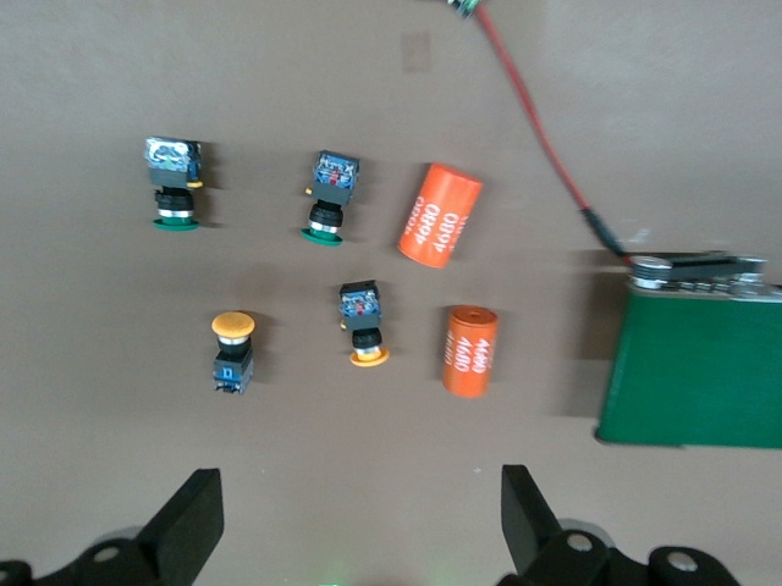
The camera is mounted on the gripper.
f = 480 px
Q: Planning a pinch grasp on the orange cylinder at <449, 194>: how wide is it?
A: It measures about 4.5 centimeters.
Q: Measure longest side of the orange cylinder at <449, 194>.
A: Estimated 8.3 centimeters.
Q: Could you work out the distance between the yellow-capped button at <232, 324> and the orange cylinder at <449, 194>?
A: Looks like 24.0 centimeters.
